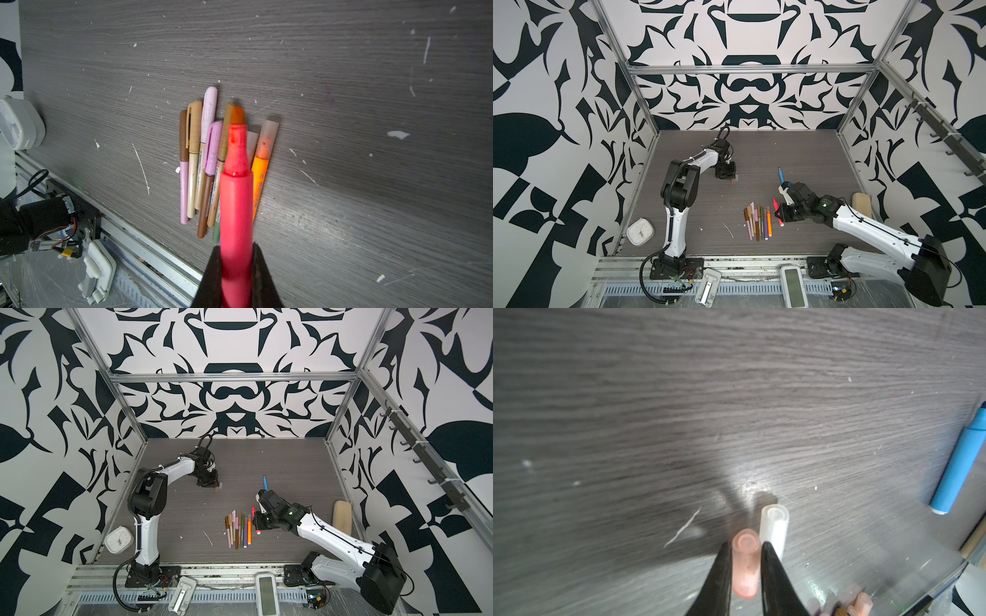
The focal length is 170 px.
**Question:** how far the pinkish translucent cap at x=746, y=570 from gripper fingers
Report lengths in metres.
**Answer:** 0.007 m

